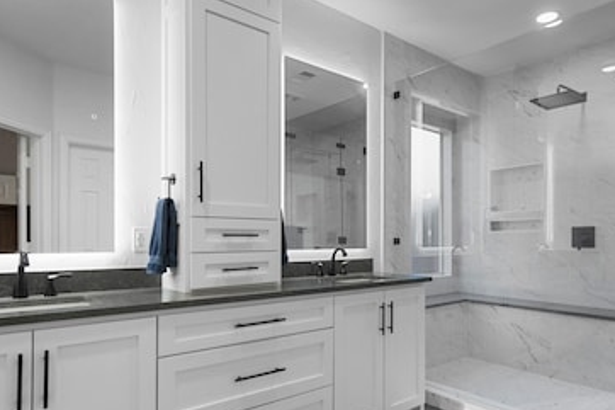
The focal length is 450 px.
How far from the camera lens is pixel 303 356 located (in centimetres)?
214

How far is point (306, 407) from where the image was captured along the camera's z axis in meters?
2.12

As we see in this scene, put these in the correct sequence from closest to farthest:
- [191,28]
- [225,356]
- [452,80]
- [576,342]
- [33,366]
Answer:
[33,366]
[225,356]
[191,28]
[576,342]
[452,80]

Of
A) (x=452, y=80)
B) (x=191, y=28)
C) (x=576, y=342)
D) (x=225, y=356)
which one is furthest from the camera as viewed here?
(x=452, y=80)

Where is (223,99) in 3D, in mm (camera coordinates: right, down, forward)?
(-404, -515, 2332)

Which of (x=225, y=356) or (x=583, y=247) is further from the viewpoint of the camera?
(x=583, y=247)

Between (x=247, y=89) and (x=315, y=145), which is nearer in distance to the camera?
(x=247, y=89)

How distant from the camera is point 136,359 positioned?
168cm

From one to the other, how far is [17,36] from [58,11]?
0.21m

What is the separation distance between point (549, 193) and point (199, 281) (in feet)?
9.22

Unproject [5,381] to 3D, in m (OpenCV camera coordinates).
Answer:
(-0.92, 0.55, 1.44)

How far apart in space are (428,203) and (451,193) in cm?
27

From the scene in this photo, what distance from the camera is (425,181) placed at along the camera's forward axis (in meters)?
3.71

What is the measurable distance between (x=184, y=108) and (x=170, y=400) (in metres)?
1.30

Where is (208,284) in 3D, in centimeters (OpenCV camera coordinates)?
(-47, 40, 223)

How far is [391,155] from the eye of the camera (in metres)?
3.50

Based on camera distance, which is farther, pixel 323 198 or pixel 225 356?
pixel 323 198

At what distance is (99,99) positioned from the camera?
2.30m

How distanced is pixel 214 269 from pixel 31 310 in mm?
792

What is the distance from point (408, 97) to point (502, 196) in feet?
3.78

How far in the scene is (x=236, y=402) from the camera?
1.90 m

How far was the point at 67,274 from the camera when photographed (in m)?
2.09

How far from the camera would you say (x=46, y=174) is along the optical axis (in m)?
2.19
